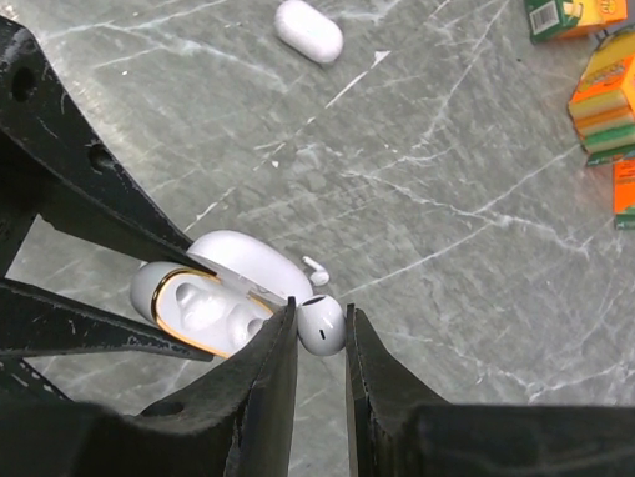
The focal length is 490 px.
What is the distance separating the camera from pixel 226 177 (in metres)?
0.44

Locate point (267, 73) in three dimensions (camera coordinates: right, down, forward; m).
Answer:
(-0.045, -0.150, 0.454)

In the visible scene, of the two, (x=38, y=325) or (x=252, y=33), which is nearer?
(x=38, y=325)

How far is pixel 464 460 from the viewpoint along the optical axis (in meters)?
0.03

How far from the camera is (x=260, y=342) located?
111 mm

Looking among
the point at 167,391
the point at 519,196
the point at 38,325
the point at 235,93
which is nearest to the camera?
the point at 38,325

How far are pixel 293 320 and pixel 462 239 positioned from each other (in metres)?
0.44

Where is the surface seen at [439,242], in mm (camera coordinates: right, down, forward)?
(132, 5, 525)

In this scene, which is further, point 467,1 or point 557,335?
point 557,335

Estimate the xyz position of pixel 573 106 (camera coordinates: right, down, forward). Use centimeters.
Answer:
(31.8, -16.4, 60.1)

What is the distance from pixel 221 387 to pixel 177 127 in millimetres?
370

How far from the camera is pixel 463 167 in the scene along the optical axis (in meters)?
0.54

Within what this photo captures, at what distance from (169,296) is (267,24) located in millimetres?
367

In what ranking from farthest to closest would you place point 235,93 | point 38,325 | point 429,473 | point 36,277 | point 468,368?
point 468,368, point 235,93, point 36,277, point 38,325, point 429,473

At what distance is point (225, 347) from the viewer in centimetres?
17.1

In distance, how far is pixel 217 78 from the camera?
0.43 meters

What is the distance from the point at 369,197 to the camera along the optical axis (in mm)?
492

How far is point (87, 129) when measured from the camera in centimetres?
13.6

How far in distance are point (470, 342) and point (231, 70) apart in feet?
1.23

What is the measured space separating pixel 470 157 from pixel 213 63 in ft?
0.95

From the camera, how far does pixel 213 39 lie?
435mm

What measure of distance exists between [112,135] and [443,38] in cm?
35.6

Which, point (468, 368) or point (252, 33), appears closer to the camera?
point (252, 33)
